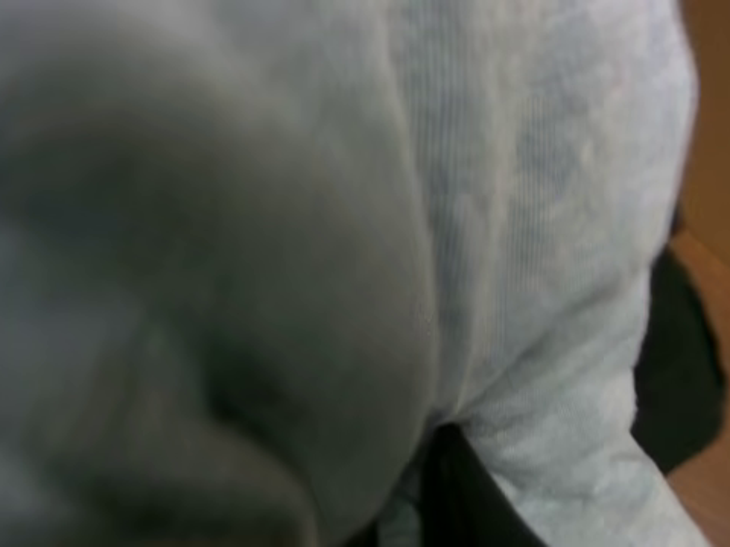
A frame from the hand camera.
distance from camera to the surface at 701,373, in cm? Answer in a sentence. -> It's roughly 13.8 cm from the lens.
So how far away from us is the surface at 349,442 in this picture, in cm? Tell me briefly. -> About 7.3 cm.
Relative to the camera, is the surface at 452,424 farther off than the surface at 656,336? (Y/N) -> N.
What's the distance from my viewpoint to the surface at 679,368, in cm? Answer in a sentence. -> It's about 13.1 cm away.
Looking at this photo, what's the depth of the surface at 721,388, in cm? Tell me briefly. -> Looks like 14.7 cm.
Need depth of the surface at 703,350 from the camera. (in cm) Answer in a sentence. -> It's about 14.0 cm away.
